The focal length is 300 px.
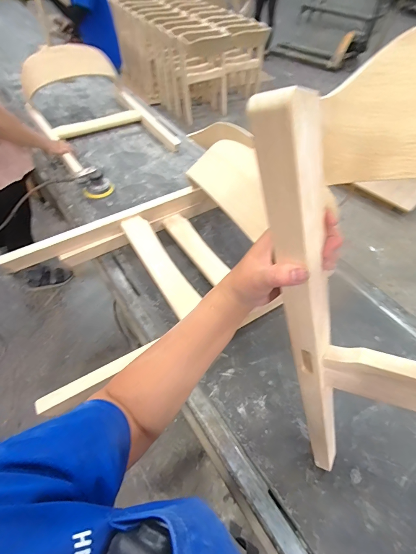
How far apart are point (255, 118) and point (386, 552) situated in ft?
2.608

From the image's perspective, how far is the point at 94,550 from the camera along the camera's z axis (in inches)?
7.58

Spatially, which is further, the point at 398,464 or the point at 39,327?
the point at 39,327

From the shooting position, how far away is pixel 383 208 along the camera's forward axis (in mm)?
2335

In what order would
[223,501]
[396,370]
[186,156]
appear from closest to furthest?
[396,370] < [223,501] < [186,156]

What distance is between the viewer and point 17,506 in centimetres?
18.6

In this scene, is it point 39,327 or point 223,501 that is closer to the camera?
point 223,501

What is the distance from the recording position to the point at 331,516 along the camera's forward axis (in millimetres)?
611

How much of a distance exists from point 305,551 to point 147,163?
4.510 feet

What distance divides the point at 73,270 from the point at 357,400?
5.477ft

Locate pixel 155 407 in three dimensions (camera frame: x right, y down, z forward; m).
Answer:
(-0.064, 0.158, 0.364)

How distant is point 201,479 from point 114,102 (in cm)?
186.0

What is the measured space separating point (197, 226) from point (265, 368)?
562 millimetres

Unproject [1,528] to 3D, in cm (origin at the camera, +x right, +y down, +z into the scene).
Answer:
(-11.9, 14.4, 17.2)

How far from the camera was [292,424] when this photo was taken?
0.717 m

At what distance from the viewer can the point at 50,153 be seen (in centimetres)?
133.0

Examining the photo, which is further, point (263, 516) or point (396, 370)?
point (263, 516)

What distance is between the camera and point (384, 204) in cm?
232.9

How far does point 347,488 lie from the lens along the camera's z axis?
63.5 centimetres

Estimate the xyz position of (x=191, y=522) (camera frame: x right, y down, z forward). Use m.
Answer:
(-0.012, 0.181, 0.221)

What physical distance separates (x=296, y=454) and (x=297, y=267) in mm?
593

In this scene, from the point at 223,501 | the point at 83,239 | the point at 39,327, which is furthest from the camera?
the point at 39,327

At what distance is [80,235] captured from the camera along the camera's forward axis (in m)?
0.965
